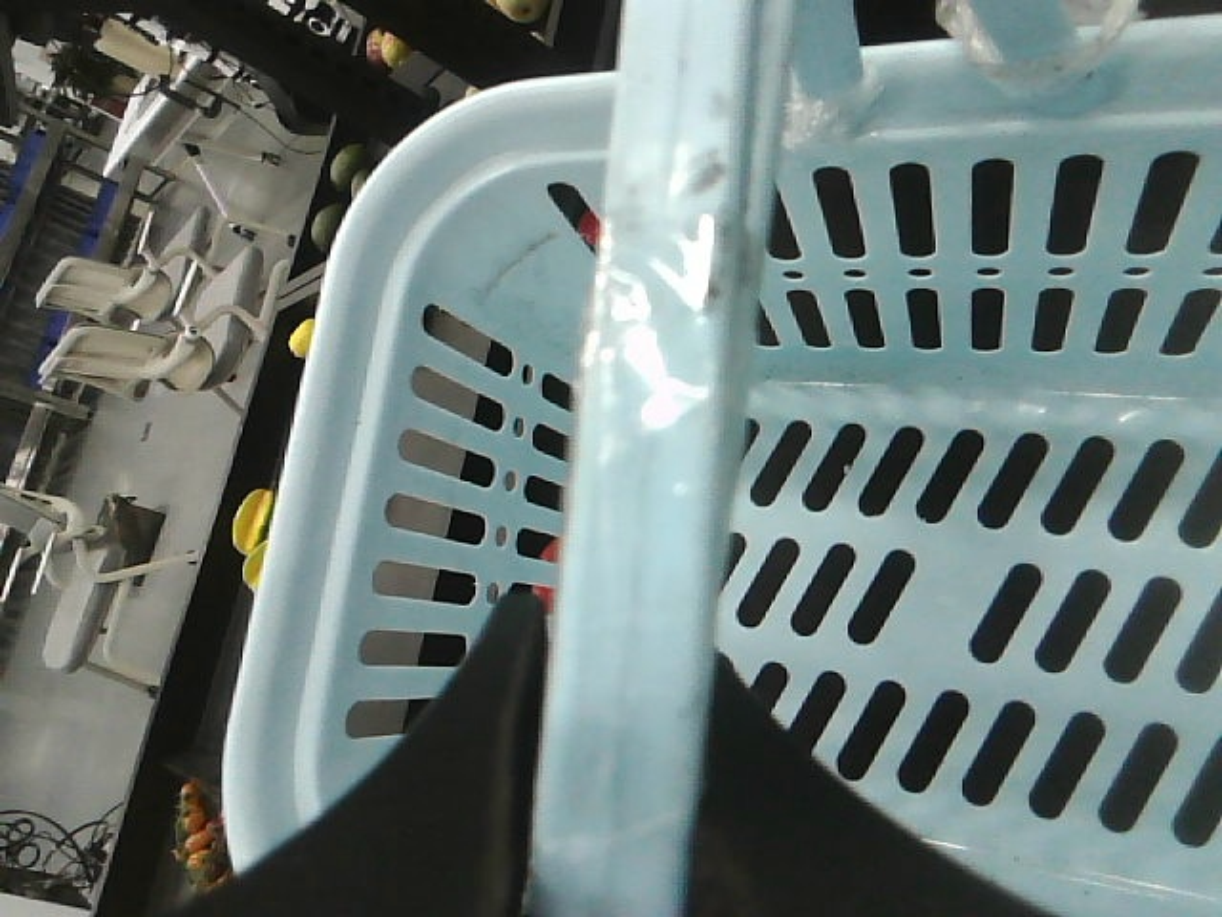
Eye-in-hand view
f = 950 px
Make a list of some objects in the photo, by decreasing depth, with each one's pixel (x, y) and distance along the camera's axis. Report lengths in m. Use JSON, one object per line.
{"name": "light blue plastic basket", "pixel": [976, 572], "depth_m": 0.294}
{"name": "red fruit", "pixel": [589, 228], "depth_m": 0.251}

